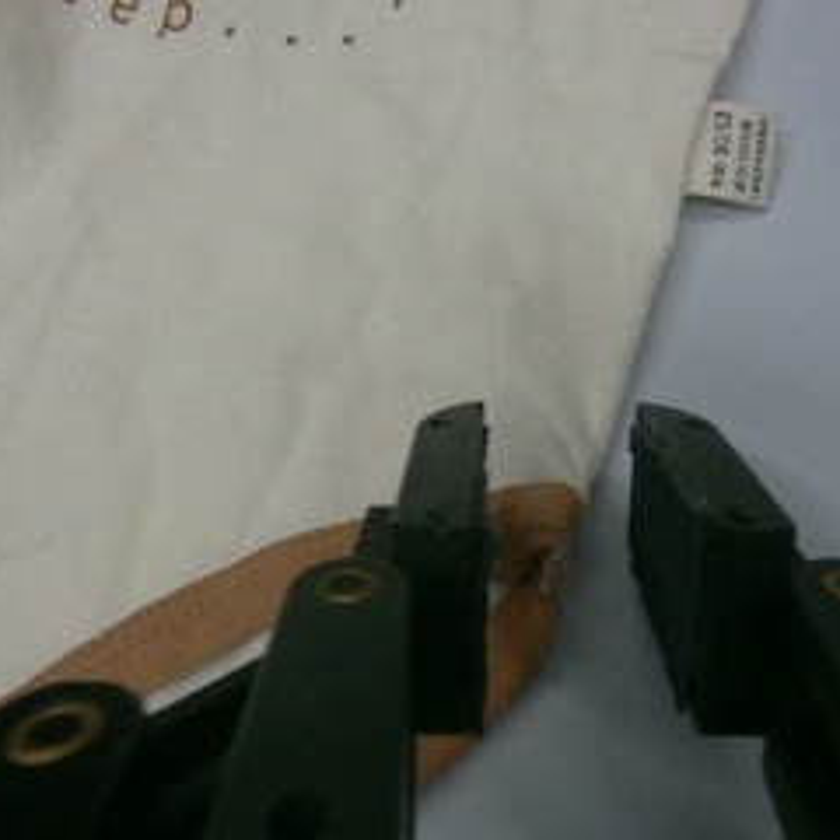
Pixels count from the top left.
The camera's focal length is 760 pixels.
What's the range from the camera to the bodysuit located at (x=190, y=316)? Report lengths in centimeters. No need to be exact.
14 cm
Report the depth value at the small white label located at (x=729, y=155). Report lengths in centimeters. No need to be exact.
14 cm
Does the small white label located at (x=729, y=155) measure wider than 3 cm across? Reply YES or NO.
NO
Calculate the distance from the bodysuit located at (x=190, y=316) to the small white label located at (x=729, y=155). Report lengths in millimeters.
105 mm
